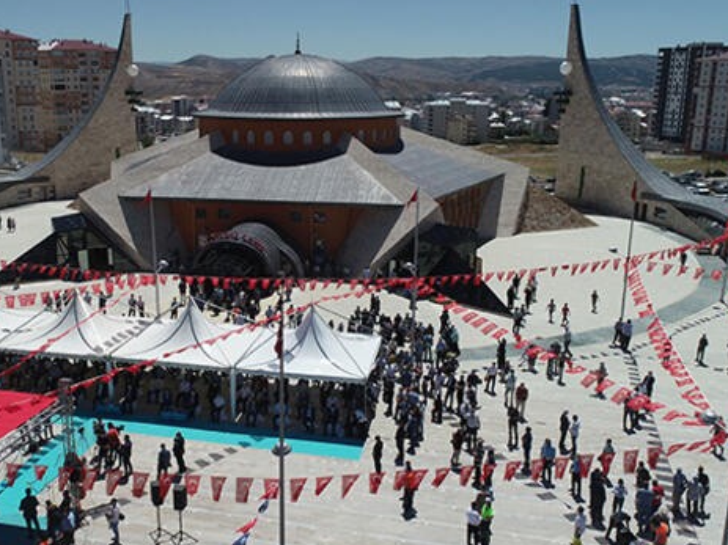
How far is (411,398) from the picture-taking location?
1955 centimetres

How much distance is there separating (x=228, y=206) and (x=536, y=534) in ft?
80.2

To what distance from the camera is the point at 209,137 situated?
1699 inches

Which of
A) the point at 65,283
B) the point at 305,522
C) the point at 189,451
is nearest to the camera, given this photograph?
the point at 305,522

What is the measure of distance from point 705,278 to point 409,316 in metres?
17.2

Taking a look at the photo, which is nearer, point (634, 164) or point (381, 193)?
point (381, 193)

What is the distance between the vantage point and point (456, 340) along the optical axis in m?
25.5

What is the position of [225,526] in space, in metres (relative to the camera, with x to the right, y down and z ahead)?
(-2.82, 5.20, 15.77)

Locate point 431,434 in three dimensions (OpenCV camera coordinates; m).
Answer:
(1.71, 4.16, 20.43)

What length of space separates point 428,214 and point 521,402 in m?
15.9

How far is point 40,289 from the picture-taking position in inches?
1311

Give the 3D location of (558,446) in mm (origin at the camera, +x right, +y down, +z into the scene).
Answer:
(4678, 4229, 19575)

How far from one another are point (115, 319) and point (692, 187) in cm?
6457

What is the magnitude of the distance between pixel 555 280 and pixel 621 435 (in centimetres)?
1712

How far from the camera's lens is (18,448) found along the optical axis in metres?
14.9

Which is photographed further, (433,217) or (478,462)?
(433,217)

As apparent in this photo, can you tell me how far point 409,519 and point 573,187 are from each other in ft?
144

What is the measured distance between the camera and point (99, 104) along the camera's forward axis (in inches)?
2182

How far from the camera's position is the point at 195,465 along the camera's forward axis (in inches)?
718

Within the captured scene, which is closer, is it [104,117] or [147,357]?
[147,357]

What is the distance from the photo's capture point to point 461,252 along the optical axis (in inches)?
1378

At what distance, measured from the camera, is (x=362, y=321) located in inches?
1076

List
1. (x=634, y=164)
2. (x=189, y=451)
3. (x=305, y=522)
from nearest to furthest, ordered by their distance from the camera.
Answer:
(x=305, y=522) → (x=189, y=451) → (x=634, y=164)
